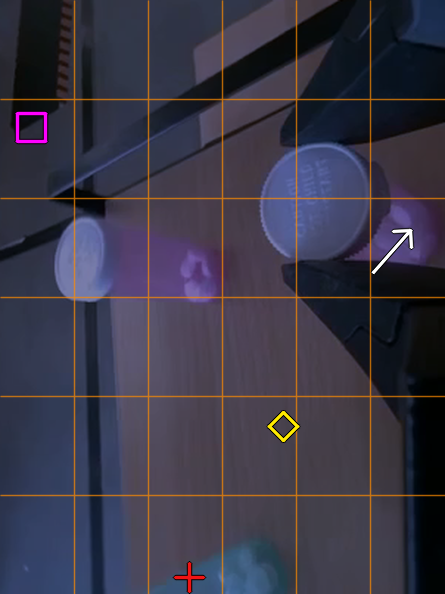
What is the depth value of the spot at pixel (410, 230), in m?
0.134

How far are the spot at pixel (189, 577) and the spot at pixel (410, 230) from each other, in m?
0.119

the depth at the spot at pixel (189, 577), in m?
0.148

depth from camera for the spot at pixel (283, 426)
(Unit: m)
0.172

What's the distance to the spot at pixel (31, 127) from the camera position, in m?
2.320

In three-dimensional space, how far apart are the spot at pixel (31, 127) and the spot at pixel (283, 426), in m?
2.530

